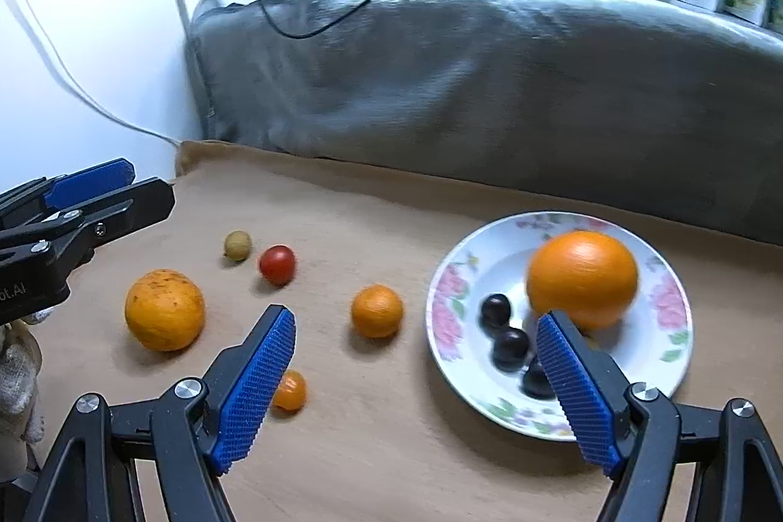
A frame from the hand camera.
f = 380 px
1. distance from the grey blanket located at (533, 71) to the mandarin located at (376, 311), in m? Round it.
Somewhere around 0.20 m.
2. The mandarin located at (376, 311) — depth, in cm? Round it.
About 24 cm.
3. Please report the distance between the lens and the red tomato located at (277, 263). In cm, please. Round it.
About 29 cm.
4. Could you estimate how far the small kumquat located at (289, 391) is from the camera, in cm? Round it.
About 21 cm.
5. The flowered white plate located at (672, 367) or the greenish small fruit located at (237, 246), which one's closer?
The flowered white plate is nearer the lens.
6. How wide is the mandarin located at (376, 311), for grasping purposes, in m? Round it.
The mandarin located at (376, 311): about 0.04 m.
